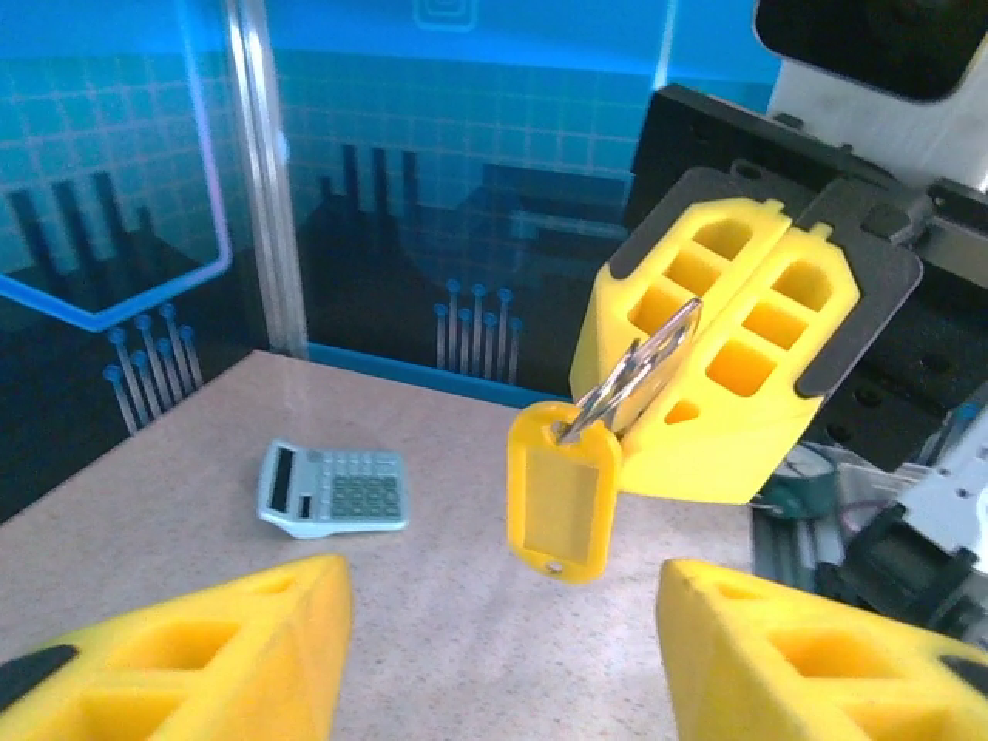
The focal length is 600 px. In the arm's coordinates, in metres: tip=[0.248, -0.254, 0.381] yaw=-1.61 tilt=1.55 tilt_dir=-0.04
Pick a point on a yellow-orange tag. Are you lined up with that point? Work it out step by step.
Yellow-orange tag: pixel (564, 491)
Where the gripper would land if it went straight down: below the picture
Error right in the picture ≈ 0.011 m
Error up in the picture ≈ 0.022 m
Picture right, in the arm's axes = (cos(yaw), sin(yaw)) = (cos(-1.61), sin(-1.61)) = (-0.039, -0.999)
Picture up, in the arm's axes = (-sin(yaw), cos(yaw)) = (0.999, -0.039)
Move = error right × picture right + error up × picture up = 0.011 × (-0.039, -0.999) + 0.022 × (0.999, -0.039) = (0.022, -0.012) m
New position = tip + move = (0.248, -0.254) + (0.022, -0.012) = (0.270, -0.266) m
Distance to move = √(0.022² + (-0.012)²) = 0.025 m
Lined up (within 0.02 m)? 0.025 ≥ 0.02, so no
